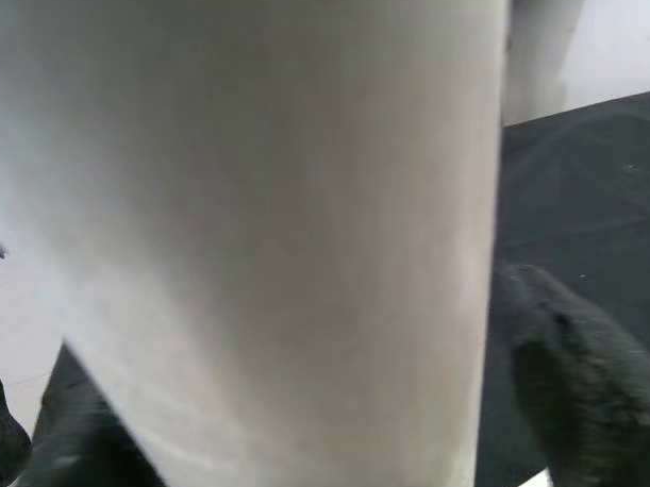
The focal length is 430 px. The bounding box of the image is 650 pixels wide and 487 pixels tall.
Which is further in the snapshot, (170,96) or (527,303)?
(527,303)

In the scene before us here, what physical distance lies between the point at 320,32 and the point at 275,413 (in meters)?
0.043

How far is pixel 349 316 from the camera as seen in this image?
0.157 feet

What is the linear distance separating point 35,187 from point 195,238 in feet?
0.085

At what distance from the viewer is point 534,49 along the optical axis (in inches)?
31.17

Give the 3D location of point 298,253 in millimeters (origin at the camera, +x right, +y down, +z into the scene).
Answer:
(-3, 1, 45)

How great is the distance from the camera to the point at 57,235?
0.056 meters

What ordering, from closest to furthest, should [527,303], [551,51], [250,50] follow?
1. [250,50]
2. [527,303]
3. [551,51]

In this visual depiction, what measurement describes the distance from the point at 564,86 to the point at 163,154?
95.6cm

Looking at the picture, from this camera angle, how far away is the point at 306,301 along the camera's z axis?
0.047 metres

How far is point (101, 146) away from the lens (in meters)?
0.046

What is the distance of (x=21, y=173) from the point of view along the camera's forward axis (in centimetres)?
5.5

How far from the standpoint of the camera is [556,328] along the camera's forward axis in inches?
2.49

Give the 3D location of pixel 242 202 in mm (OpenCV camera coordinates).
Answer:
(-8, -4, 43)

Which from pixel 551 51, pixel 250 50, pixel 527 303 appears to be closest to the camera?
pixel 250 50

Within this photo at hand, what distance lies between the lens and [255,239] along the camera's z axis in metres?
0.044

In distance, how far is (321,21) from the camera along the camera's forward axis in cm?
3.9

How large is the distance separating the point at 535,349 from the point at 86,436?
0.063 m

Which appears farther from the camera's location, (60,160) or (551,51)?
(551,51)

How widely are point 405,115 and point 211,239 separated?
2.3cm

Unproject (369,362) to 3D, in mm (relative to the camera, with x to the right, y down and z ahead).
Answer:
(5, 14, 50)

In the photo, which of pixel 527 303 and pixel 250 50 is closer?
pixel 250 50
